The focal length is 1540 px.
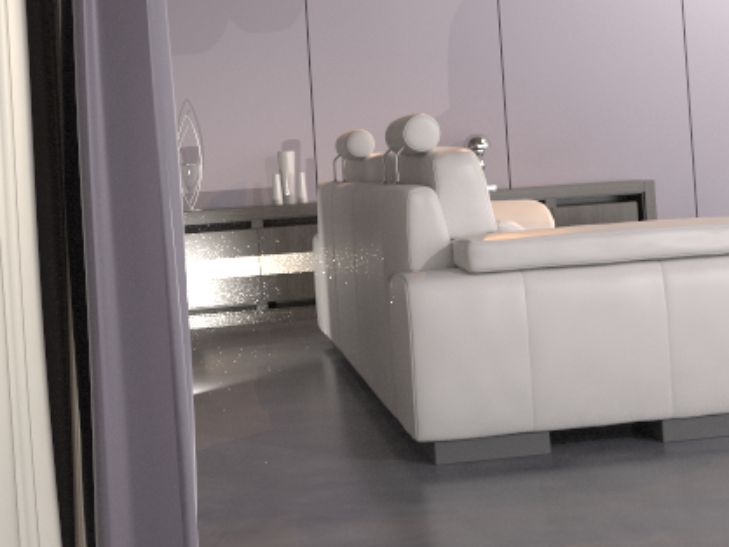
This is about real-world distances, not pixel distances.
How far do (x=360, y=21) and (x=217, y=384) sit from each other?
9.67ft

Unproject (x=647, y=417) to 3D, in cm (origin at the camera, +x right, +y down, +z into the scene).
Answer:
(69, 35, 379)

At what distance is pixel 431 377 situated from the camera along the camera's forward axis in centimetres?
371

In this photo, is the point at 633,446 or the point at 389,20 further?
the point at 389,20

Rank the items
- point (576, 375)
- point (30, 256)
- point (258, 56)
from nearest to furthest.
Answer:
1. point (30, 256)
2. point (576, 375)
3. point (258, 56)

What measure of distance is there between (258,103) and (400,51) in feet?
2.53

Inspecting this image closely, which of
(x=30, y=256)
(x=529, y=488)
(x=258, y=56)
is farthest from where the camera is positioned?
(x=258, y=56)

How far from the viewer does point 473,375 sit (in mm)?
3719

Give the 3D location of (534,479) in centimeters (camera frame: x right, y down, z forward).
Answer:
(38, 46, 351)

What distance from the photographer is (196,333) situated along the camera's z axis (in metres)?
7.23

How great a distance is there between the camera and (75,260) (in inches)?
101

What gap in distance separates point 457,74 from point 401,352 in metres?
4.33

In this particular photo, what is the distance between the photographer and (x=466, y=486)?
11.5ft

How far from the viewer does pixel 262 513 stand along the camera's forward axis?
3.40 meters

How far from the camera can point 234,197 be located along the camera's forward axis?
25.7 feet

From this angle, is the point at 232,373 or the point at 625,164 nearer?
the point at 232,373

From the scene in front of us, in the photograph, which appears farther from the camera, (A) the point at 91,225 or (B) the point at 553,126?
(B) the point at 553,126

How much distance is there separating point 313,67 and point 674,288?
435 centimetres

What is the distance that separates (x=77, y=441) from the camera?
2.73 metres

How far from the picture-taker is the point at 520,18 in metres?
7.94

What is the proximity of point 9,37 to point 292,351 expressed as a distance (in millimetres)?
4282

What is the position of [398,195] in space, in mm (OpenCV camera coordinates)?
(86, -197, 3912)

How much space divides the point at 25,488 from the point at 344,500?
5.35ft
